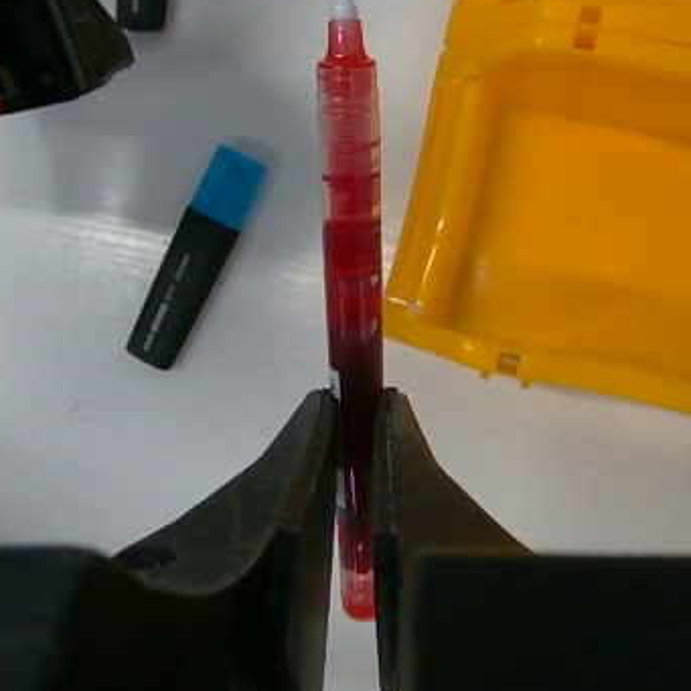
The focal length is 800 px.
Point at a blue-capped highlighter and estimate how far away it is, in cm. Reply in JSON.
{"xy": [229, 191], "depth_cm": 35.3}
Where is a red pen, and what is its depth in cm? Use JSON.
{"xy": [345, 75], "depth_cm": 11.8}
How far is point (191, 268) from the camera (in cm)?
35.5
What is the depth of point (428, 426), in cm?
35.0
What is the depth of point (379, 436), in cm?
11.6
